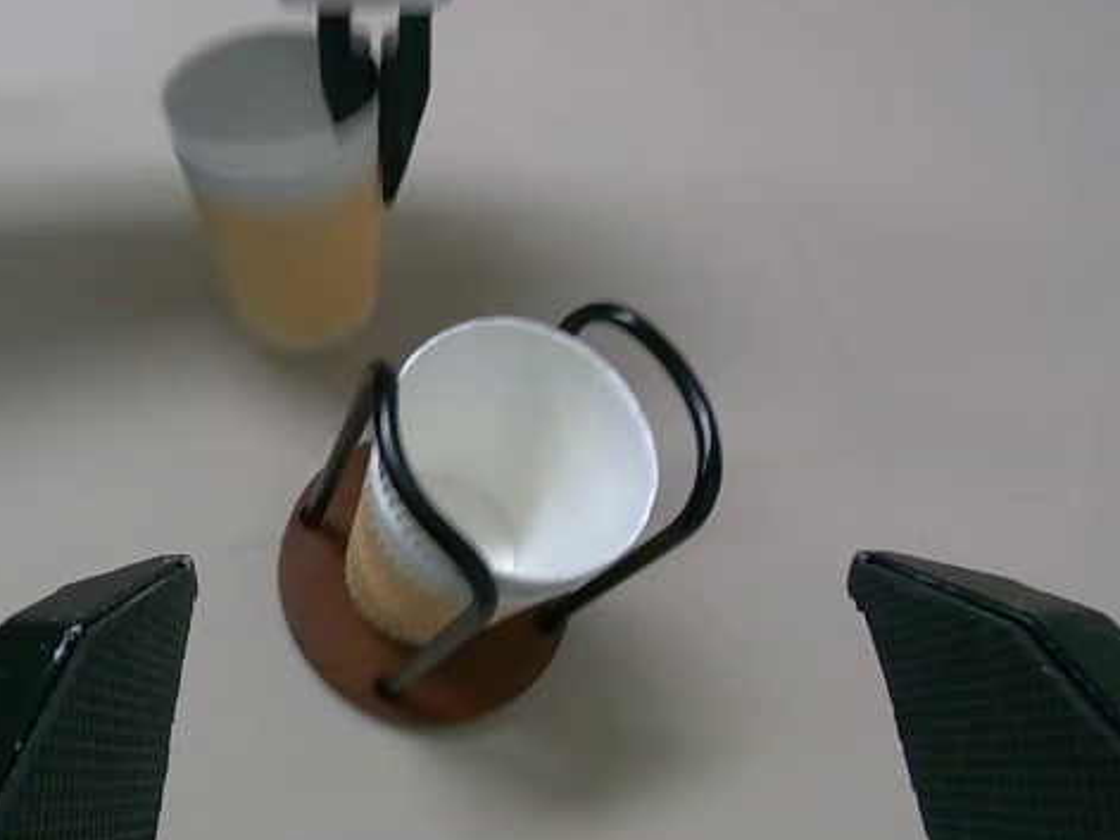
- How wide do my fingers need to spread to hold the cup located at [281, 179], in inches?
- About 2.3 in.
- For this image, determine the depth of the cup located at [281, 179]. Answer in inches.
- Roughly 11.0 in.
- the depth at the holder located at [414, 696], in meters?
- It's 0.311 m away.
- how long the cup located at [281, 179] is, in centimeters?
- It's about 10.6 cm long.
